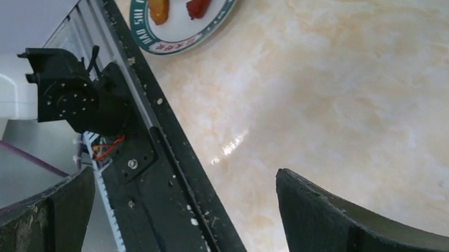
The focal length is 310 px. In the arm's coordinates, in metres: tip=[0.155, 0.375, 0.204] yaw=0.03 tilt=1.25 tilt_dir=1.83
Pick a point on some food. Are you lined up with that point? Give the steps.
Food: at (198, 4)
Going straight down, the gripper lands at: (298, 204)
Gap right in the image ~ -0.093 m
Gap up in the image ~ 0.257 m
Image right, in the arm's axes = (cos(yaw), sin(yaw)) = (cos(0.03), sin(0.03)) = (1.000, 0.030)
Image up, in the arm's axes = (-sin(yaw), cos(yaw)) = (-0.030, 1.000)
Move = gap right * image right + gap up * image up = -0.093 * (1.000, 0.030) + 0.257 * (-0.030, 1.000) = (-0.101, 0.254) m
Goal = tip + move = (0.155, 0.375) + (-0.101, 0.254) = (0.054, 0.629) m
Length of the move = sqrt((-0.101)**2 + 0.254**2) = 0.273 m
Lined up (within 0.02 m)? 0.273 >= 0.02, so no
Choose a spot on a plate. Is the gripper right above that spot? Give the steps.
Plate: at (167, 39)
Going straight down, the gripper lands at: (298, 204)
Gap right in the image ~ -0.156 m
Gap up in the image ~ 0.238 m
Image right, in the arm's axes = (cos(yaw), sin(yaw)) = (cos(0.03), sin(0.03)) = (1.000, 0.030)
Image up, in the arm's axes = (-sin(yaw), cos(yaw)) = (-0.030, 1.000)
Move = gap right * image right + gap up * image up = -0.156 * (1.000, 0.030) + 0.238 * (-0.030, 1.000) = (-0.163, 0.233) m
Goal = tip + move = (0.155, 0.375) + (-0.163, 0.233) = (-0.008, 0.608) m
Length of the move = sqrt((-0.163)**2 + 0.233**2) = 0.284 m
Lined up (within 0.02 m)? 0.284 >= 0.02, so no
